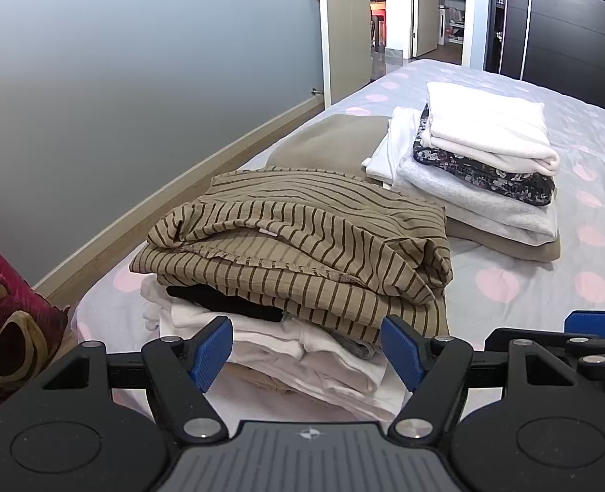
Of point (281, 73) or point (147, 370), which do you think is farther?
point (281, 73)

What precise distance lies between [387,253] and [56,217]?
4.163 ft

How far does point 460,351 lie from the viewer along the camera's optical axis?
9.1 cm

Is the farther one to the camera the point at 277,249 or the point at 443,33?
the point at 443,33

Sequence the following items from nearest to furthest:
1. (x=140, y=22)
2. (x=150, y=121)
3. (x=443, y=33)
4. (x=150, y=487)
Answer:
(x=150, y=487) < (x=140, y=22) < (x=150, y=121) < (x=443, y=33)

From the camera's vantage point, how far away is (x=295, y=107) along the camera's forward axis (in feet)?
6.382

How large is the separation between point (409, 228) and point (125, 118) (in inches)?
48.64

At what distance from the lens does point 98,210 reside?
1.244 metres

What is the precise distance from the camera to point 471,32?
1915mm

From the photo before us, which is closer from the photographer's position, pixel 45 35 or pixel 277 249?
pixel 277 249

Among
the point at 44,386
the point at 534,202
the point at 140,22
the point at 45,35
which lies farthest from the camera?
the point at 140,22

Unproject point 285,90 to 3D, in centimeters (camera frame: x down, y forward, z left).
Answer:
(-84.1, 183.1, 9.3)

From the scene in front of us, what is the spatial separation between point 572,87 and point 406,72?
59.10 inches

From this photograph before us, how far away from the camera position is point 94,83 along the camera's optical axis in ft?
3.402

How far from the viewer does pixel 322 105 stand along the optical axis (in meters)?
2.095

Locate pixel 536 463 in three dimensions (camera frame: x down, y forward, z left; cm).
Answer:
(3.8, 4.4, -4.0)

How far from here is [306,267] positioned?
304 millimetres

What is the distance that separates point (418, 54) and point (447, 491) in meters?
3.725

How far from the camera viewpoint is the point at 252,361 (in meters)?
0.341

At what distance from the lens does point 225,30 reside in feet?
4.536

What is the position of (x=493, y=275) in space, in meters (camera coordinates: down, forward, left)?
(0.048, 0.506, -0.298)

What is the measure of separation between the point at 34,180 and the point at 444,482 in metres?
1.358

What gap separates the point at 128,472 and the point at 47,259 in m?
1.418
